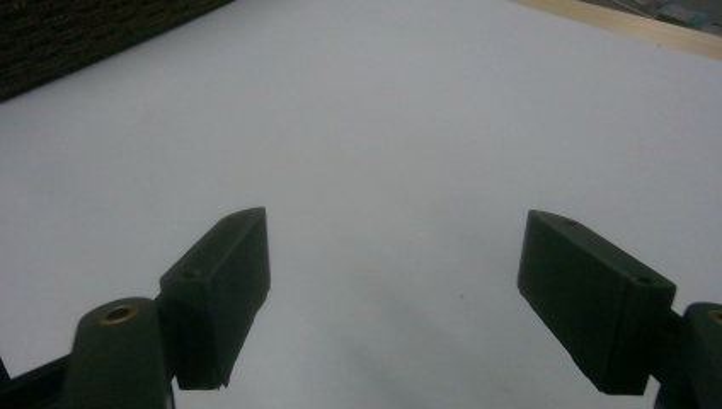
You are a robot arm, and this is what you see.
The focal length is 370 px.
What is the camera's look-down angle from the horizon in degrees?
approximately 52 degrees

